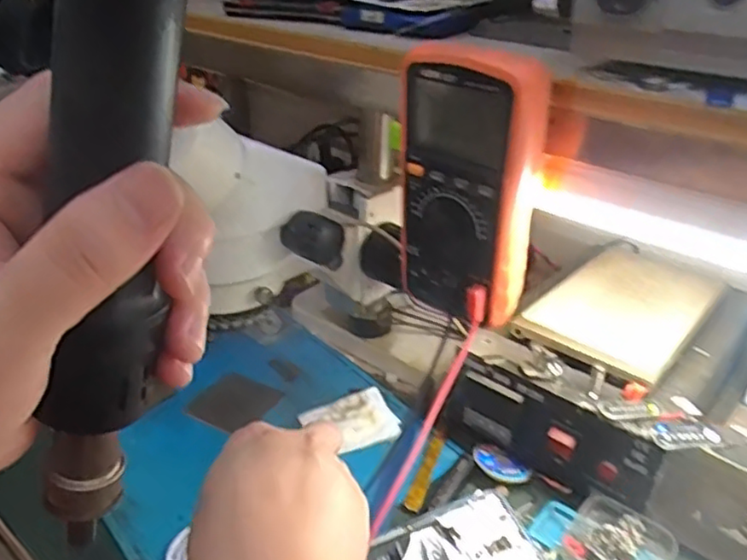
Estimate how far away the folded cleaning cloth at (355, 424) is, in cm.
54.3
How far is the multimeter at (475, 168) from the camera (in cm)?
41.8
